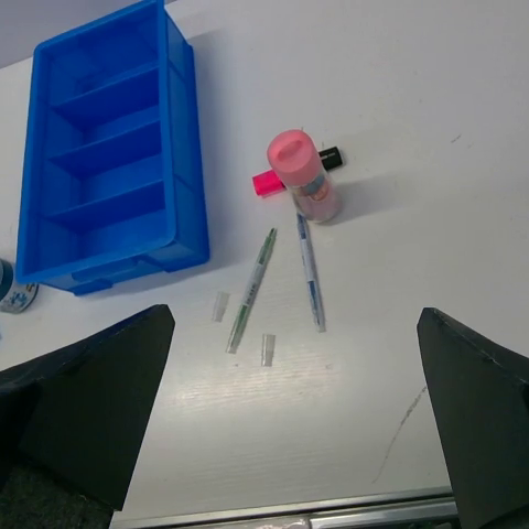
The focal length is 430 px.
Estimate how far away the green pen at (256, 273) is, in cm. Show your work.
Actual size ≈ 14.6 cm
Edge pixels: (229, 353), (273, 228)
Size in pixels = √((273 − 229)² + (353 − 228)²) = 133 px
Depth = focal length × actual size ÷ size in pixels = 430 × 14.6 ÷ 133 = 47.2 cm
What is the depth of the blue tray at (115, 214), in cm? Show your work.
Actual size ≈ 20.6 cm
Edge pixels: (25, 154), (199, 140)
Size in pixels = √((199 − 25)² + (154 − 140)²) = 175 px
Depth = focal length × actual size ÷ size in pixels = 430 × 20.6 ÷ 175 = 50.6 cm
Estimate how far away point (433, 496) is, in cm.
37.4
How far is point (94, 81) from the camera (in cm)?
63.1
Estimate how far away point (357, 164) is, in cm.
48.8
